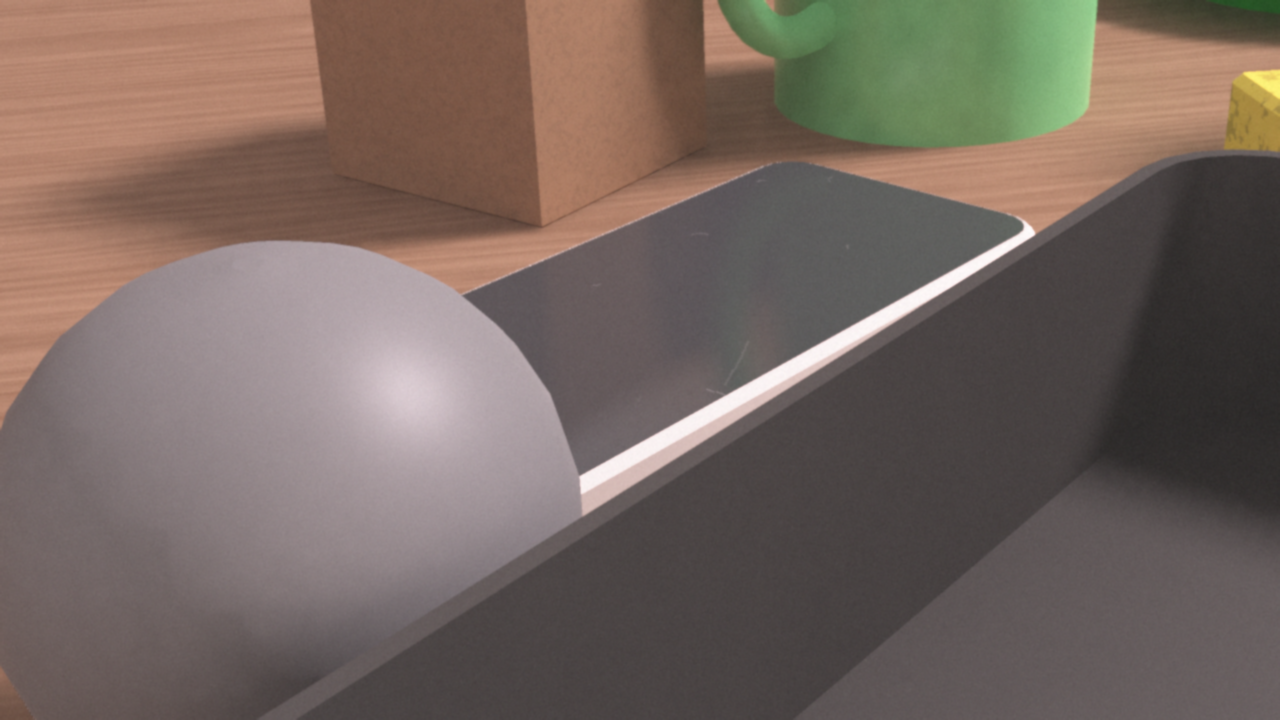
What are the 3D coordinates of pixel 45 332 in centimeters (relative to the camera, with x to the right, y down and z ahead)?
(-11.6, -0.5, 32.1)

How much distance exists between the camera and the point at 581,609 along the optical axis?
6.39 inches

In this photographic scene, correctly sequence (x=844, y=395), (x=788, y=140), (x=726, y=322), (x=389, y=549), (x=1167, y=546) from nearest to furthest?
(x=389, y=549)
(x=844, y=395)
(x=1167, y=546)
(x=726, y=322)
(x=788, y=140)

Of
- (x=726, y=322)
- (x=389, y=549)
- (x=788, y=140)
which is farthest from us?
(x=788, y=140)

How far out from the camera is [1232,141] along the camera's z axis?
35.0 cm

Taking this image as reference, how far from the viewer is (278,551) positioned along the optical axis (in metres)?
0.155

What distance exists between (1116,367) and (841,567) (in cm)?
7.3

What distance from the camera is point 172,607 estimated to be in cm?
15.4

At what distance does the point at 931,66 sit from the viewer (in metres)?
0.387

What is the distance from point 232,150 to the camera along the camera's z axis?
16.37 inches

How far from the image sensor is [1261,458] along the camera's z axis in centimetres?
25.3

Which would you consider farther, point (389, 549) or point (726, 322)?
point (726, 322)

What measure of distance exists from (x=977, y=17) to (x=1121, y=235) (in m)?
0.156

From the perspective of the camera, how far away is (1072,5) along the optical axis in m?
0.392

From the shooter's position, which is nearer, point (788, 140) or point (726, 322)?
point (726, 322)

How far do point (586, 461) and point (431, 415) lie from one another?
88mm

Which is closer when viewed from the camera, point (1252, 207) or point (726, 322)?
point (1252, 207)

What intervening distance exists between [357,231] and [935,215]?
0.125m

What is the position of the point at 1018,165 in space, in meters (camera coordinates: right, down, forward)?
(0.088, -0.045, 0.382)

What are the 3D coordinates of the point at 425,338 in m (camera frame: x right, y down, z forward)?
(-0.022, -0.002, 0.170)

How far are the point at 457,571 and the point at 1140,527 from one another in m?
0.117

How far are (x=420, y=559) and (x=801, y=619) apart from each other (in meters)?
0.056

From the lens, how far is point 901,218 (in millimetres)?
334
